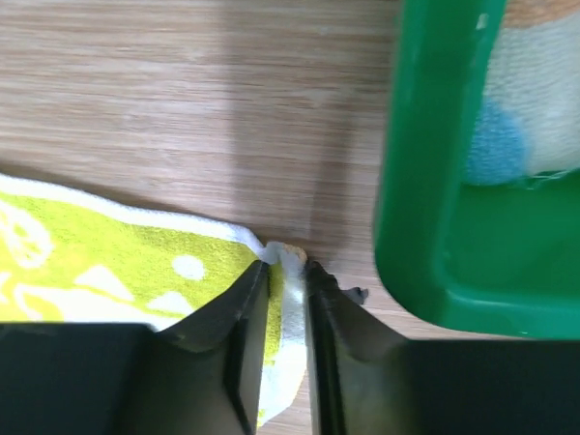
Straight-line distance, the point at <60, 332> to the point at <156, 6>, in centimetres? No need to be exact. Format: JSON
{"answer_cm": 10}
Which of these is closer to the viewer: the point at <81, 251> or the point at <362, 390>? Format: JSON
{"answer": "point at <362, 390>"}
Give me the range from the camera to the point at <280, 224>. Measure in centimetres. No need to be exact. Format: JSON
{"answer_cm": 14}
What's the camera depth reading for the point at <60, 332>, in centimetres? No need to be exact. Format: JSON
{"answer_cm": 3}
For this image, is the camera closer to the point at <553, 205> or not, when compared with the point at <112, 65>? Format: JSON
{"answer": true}
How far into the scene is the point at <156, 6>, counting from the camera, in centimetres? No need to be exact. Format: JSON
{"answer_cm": 11}
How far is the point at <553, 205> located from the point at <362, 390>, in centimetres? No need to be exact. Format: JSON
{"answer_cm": 7}
